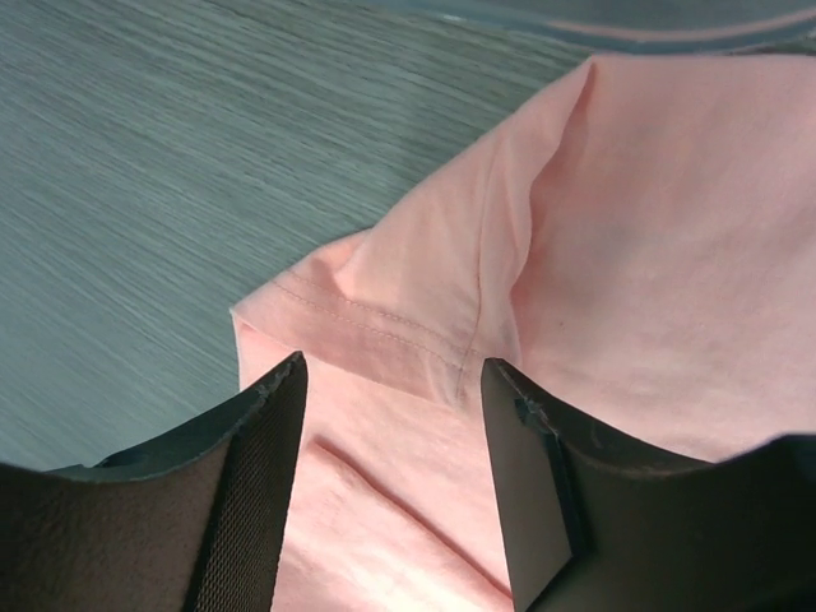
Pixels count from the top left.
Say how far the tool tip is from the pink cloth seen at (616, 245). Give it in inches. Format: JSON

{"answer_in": 2.9}

